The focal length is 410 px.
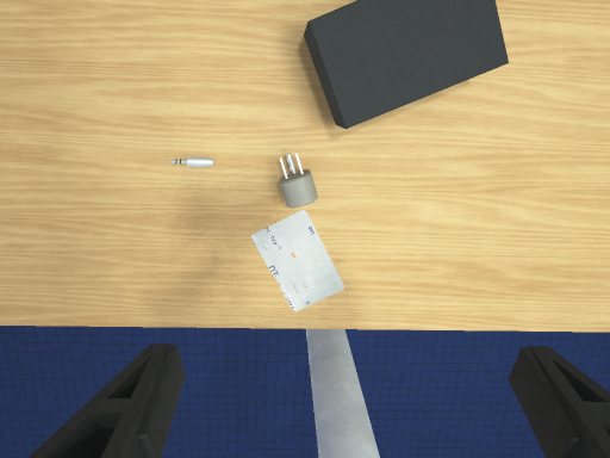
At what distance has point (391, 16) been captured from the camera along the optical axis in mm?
260

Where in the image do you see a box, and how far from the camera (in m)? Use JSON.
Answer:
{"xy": [400, 51], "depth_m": 0.267}

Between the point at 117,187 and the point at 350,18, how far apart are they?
0.23 metres

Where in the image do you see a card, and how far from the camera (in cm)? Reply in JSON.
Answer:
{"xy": [298, 260], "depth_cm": 36.9}

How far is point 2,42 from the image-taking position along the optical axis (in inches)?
12.04

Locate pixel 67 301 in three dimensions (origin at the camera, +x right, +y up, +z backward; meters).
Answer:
(-0.216, -0.065, -0.370)

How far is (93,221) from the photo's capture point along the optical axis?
1.147 feet

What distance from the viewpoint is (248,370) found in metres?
1.35

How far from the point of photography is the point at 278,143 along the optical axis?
0.34 meters

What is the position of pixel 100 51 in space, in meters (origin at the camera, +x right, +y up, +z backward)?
(-0.156, 0.135, -0.311)

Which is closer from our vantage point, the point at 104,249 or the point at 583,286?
the point at 104,249

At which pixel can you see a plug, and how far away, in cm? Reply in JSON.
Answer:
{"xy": [297, 185], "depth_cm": 31.4}

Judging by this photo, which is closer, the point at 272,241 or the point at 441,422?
the point at 272,241

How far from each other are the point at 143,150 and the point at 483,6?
26.9cm

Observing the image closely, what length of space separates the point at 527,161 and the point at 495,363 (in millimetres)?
1246

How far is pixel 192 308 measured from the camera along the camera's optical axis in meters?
0.38

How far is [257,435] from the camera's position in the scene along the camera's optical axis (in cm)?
143.2

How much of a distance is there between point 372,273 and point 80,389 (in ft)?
4.40

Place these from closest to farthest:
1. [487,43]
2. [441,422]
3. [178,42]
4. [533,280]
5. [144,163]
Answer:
[487,43] → [178,42] → [144,163] → [533,280] → [441,422]

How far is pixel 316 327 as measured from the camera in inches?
15.41
